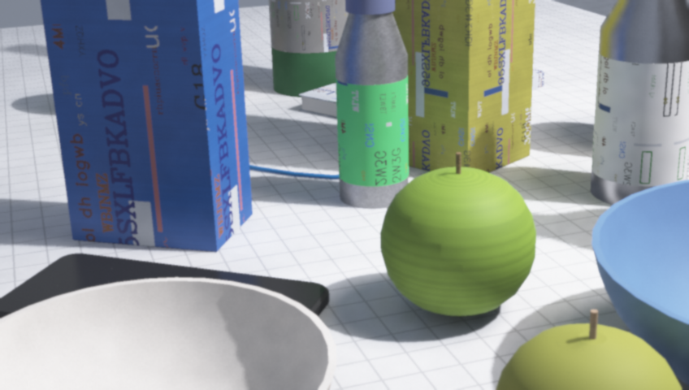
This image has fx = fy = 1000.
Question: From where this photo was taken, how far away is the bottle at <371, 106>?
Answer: 604 mm.

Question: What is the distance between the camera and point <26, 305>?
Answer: 496 mm.

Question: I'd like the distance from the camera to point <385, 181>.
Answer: 622 mm.

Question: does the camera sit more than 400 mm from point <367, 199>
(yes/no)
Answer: Yes.

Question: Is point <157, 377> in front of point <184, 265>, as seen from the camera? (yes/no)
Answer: Yes.

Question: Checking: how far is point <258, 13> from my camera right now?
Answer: 1288 mm.

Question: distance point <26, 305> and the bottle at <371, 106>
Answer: 231 mm.

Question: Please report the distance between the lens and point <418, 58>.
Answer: 668 mm.

